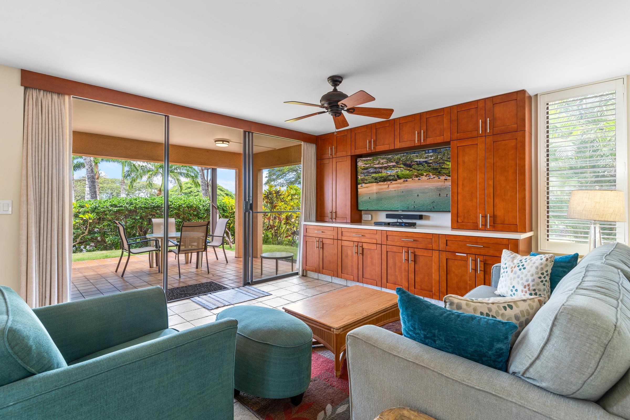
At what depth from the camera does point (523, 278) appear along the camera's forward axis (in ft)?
7.23

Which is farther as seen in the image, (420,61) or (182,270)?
(182,270)

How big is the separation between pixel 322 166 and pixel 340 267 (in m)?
1.85

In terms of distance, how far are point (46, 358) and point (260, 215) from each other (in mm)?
3999

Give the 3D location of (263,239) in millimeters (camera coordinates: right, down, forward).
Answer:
(-834, 486, 5008)

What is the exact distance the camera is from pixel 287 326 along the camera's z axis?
190 centimetres

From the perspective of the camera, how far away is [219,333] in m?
1.32

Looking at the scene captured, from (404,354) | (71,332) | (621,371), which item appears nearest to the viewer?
(621,371)

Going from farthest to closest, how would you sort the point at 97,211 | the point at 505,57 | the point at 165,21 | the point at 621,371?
1. the point at 97,211
2. the point at 505,57
3. the point at 165,21
4. the point at 621,371

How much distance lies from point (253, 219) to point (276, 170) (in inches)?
36.0

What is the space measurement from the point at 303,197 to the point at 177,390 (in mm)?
4302

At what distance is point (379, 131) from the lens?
15.3 ft

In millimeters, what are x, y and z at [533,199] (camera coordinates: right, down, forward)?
(2523, -120, 3537)

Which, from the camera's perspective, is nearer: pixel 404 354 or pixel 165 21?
pixel 404 354

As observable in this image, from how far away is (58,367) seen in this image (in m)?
1.01

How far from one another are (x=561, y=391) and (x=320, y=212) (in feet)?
15.7

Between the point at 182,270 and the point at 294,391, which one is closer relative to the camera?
the point at 294,391

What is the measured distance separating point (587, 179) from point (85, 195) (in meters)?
5.33

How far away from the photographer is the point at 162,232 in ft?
12.7

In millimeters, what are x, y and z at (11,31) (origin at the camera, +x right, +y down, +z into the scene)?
(-2212, -1299, 2236)

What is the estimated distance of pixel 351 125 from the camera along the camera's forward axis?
194 inches

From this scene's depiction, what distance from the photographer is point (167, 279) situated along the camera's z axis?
394 cm

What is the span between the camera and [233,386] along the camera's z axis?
153 cm
